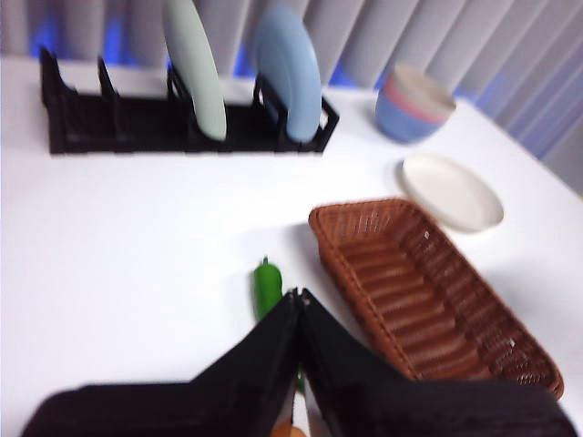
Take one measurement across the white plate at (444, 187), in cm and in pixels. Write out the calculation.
Real span ≈ 18.8 cm
Opposite edges: (403, 161), (497, 223)
Span in pixels = √((497 − 403)² + (223 − 161)²) = 113 px
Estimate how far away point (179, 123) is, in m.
0.594
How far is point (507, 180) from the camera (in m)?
0.895
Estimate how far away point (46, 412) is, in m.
0.053
